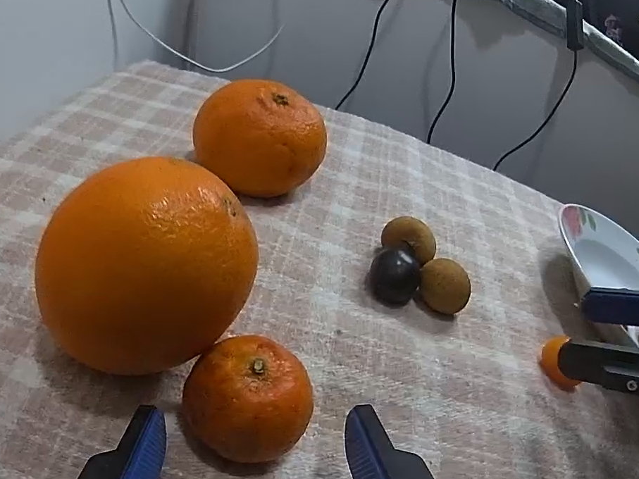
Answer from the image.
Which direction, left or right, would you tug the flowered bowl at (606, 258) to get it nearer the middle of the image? left
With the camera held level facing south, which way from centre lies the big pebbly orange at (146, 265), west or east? east
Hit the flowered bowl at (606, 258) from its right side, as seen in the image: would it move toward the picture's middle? yes
